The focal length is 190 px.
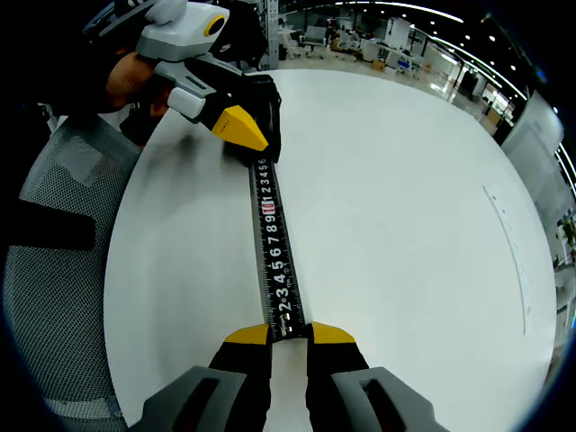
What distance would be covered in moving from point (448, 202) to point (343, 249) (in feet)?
0.526

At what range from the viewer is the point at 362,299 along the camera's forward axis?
0.133 metres

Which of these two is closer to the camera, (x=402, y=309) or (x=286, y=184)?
(x=402, y=309)

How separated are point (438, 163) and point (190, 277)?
332mm

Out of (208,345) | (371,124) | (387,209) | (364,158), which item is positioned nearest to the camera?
(208,345)

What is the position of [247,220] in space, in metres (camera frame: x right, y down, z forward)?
(-0.037, -0.007, 0.161)

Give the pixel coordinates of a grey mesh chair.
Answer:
(64, 269)

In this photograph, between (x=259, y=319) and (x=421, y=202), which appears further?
(x=421, y=202)

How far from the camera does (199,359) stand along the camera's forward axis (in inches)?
4.32

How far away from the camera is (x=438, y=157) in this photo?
20.8 cm

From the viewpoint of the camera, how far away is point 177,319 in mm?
123

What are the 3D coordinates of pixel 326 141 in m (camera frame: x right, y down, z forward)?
(0.042, -0.102, 0.206)

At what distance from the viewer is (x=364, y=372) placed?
52 mm

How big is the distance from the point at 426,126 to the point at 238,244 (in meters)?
0.364

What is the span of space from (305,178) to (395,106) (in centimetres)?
27.9

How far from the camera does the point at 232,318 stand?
126mm

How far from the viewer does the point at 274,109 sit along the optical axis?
16.9 cm

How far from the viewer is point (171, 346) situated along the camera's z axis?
112mm
